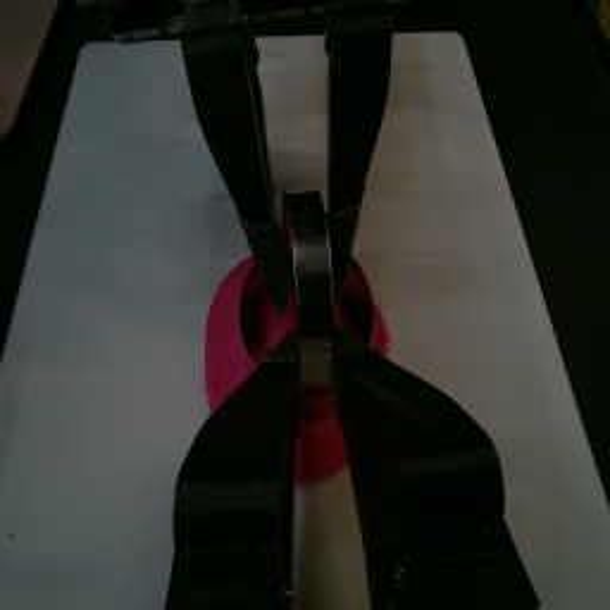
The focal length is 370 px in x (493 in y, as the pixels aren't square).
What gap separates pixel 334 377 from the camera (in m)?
0.124

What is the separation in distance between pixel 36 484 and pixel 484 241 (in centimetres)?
21.9

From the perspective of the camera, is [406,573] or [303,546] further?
[303,546]

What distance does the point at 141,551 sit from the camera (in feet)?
0.462

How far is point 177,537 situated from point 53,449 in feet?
0.375

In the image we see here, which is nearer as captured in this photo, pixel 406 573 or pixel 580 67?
pixel 406 573

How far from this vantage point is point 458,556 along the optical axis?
0.223 feet

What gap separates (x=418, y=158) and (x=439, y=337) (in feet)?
0.260

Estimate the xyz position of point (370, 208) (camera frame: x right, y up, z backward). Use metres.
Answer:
(0.033, 0.040, -0.195)

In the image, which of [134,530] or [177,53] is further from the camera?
[177,53]

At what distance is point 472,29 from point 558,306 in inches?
5.86

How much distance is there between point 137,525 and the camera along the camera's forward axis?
144 mm

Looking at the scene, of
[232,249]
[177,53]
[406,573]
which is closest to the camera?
[406,573]

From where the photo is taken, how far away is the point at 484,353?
0.172 meters

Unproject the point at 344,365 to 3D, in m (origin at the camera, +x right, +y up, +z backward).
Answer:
(0.011, -0.013, -0.113)

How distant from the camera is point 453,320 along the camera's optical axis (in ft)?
0.580

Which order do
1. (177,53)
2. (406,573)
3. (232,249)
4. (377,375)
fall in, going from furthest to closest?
(177,53) > (232,249) > (377,375) > (406,573)

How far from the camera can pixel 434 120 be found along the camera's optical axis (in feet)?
0.705

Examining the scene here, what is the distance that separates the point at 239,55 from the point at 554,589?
0.189 meters

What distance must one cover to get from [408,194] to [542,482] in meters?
0.119

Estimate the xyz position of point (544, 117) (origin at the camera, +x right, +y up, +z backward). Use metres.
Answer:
(0.142, 0.086, -0.221)

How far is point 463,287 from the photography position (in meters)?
0.182

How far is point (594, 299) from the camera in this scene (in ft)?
0.607
